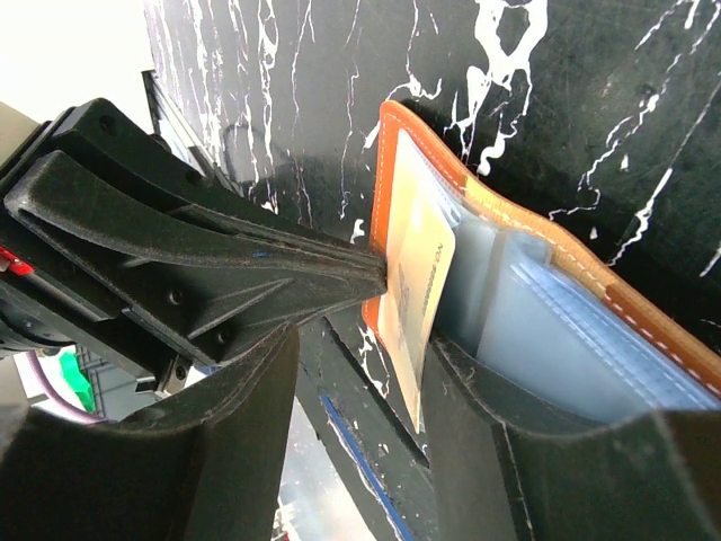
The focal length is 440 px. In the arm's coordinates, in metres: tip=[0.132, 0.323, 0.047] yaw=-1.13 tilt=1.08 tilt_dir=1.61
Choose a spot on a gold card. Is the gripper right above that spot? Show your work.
Gold card: pixel (415, 295)
Spot straight below the gripper: (395, 320)
Error right in the image ≈ 0.014 m
Error up in the image ≈ 0.018 m
Image right, in the arm's axes = (cos(yaw), sin(yaw)) = (cos(-1.13), sin(-1.13)) = (0.427, -0.904)
Image up, in the arm's axes = (-sin(yaw), cos(yaw)) = (0.904, 0.427)
Move = error right · image right + error up · image up = 0.014 · (0.427, -0.904) + 0.018 · (0.904, 0.427) = (0.022, -0.005) m
Goal = tip + move = (0.132, 0.323) + (0.022, -0.005) = (0.154, 0.318) m
Distance to move = √(0.022² + (-0.005)²) = 0.023 m
Lined up (within 0.02 m)? 0.023 ≥ 0.02, so no
